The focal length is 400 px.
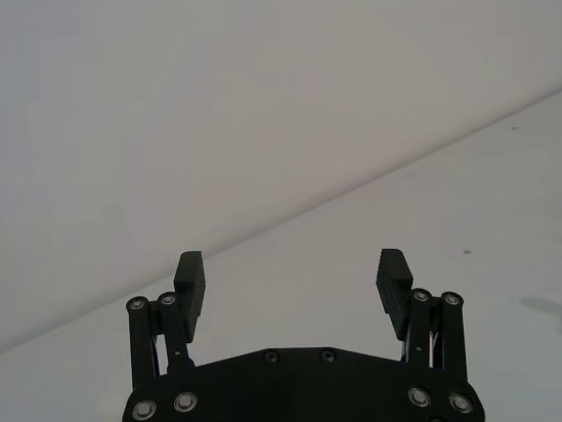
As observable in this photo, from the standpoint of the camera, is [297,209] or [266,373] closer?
[266,373]

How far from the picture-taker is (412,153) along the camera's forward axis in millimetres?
496

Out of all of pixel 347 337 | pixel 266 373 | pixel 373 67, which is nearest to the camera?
pixel 266 373

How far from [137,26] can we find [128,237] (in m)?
0.184

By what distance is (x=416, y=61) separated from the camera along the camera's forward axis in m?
0.438

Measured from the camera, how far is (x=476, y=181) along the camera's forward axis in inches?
16.73

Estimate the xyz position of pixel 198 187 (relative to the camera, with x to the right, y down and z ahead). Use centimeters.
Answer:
(-7.9, -2.2, 38.2)

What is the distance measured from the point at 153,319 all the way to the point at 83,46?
0.241 meters

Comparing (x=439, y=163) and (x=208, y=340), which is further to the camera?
(x=439, y=163)

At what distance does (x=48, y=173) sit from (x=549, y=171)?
1.560 ft

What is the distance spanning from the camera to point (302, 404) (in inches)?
3.80

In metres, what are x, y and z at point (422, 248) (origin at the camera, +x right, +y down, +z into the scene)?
(0.121, 0.032, 0.346)

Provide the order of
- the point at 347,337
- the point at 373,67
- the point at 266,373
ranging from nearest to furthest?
1. the point at 266,373
2. the point at 347,337
3. the point at 373,67

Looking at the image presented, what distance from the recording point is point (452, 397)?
98 mm

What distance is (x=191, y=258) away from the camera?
0.162m

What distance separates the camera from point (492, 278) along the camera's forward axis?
0.997 feet

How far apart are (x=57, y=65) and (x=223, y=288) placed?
0.730 ft

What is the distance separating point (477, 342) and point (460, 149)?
0.301 metres

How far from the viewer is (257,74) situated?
35.0 centimetres

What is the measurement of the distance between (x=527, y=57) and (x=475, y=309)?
39.8cm

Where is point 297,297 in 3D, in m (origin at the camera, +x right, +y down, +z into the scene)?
(0.013, 0.072, 0.333)

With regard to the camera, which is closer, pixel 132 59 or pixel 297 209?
pixel 132 59

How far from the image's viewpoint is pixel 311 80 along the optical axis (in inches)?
14.86
